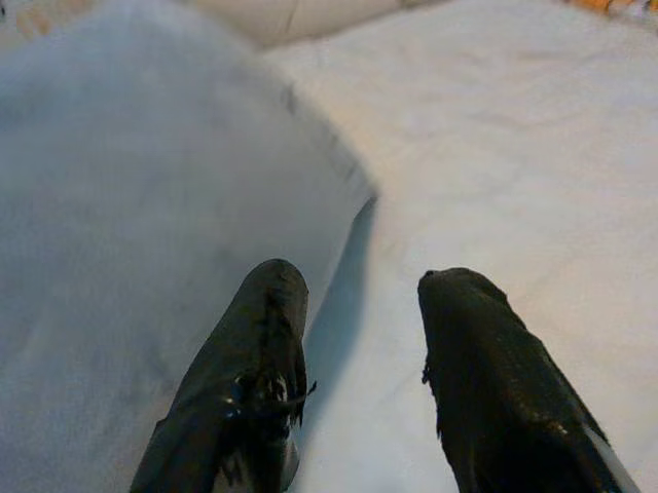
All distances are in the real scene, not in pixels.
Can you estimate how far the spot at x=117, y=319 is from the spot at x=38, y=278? Roughly 3.3 cm.
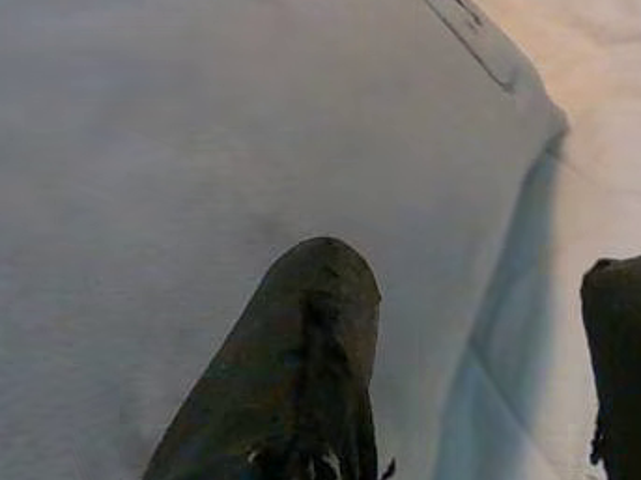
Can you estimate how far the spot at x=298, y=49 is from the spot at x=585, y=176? Roughly 17.3 cm.
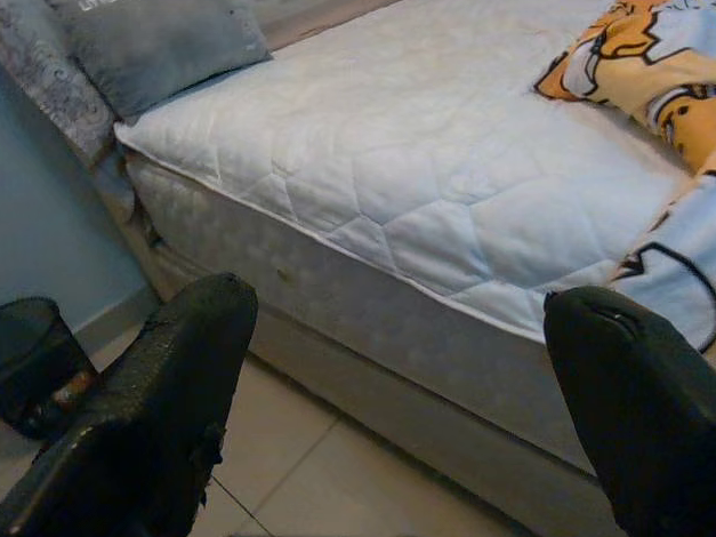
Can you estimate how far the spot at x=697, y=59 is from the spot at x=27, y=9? Roughly 109.0 cm.
